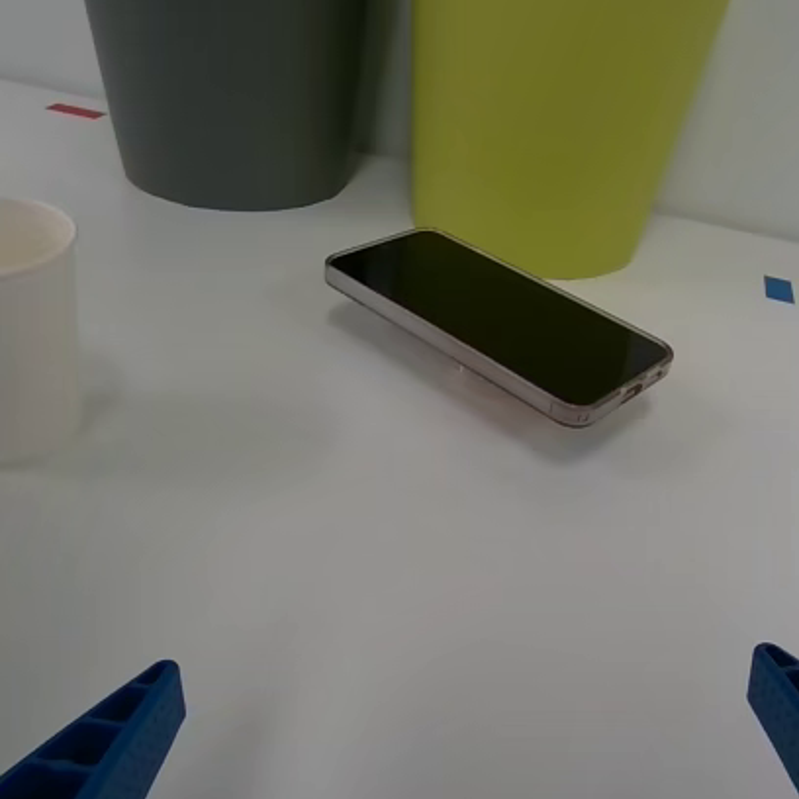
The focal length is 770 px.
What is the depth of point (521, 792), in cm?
21.7
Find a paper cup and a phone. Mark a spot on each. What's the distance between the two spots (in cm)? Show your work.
Paper cup: at (40, 396), depth: about 29.2 cm
Phone: at (559, 357), depth: about 33.2 cm
Difference across the image: about 20.4 cm
Depth difference = 33.2 - 29.2 = 4.0 cm
Straight-line distance = sqrt(difference across the image^2 + depth difference^2) = sqrt(20.4^2 + 4.0^2) = 20.8 cm
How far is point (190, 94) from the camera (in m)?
0.45
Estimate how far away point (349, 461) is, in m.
0.32
